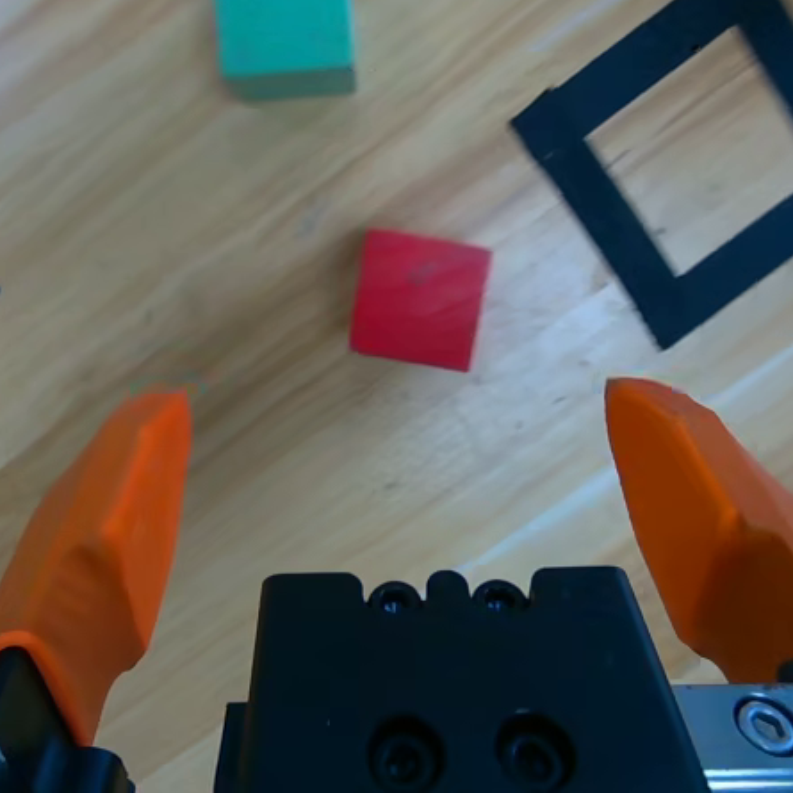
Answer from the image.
Sorting by position in the frame with the lowest in the image listed first, which of the small red cube near (419, 298) or the teal-green cube near (284, 22) comes first?
The small red cube.
Putting the small red cube near (419, 298) into the spot the teal-green cube near (284, 22) currently occupies means moving it which way in the image, left or right?
Left.
If the image were flipped vertically, which would be further left, the teal-green cube near (284, 22) or the small red cube near (419, 298)?
The teal-green cube.
